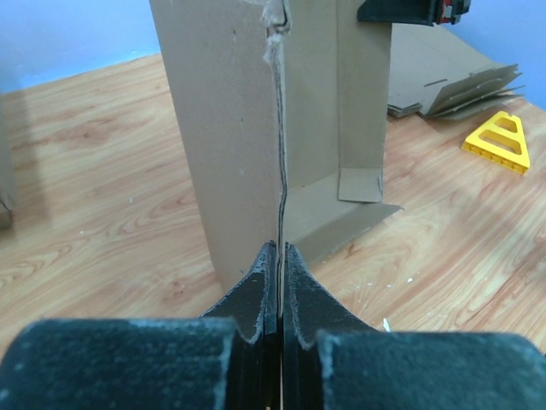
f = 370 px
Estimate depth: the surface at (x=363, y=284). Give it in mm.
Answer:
394 mm
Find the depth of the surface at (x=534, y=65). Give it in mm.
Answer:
667 mm
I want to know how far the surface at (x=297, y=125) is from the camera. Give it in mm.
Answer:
418 mm
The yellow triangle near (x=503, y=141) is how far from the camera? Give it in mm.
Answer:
559 mm
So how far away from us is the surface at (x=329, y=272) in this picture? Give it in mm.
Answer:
400 mm
